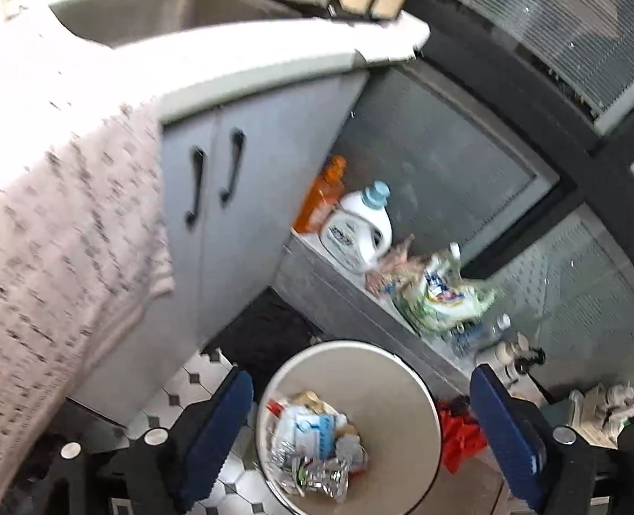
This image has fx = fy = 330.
Q1. Distance of the surface at [176, 113] relative to the surface at [335, 282]? Give it in millimetres.
A1. The straight-line distance between the surface at [335, 282] and the surface at [176, 113] is 735 millimeters.

Q2. Can you measure the surface at [162, 280] to the surface at [87, 177]? Give it in millimetres.
A2. distance from the surface at [162, 280] to the surface at [87, 177] is roughly 240 millimeters

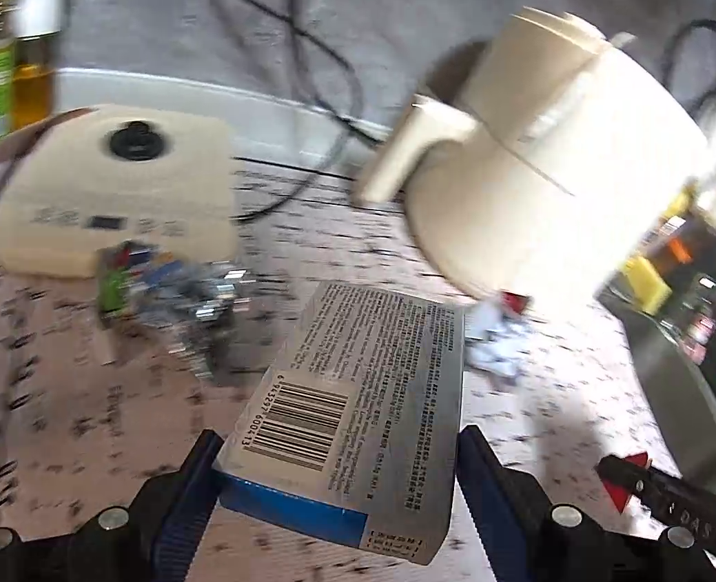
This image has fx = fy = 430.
Q3. Distance of the surface at [171, 30] relative to the surface at [45, 303]? Give it in millimetres.
A3. The straight-line distance between the surface at [45, 303] and the surface at [171, 30] is 297 millimeters.

Q4. Can you measure the surface at [362, 479] to the surface at [123, 499]? Give it in millimetres.
A4. distance from the surface at [362, 479] to the surface at [123, 499] is roughly 130 millimeters

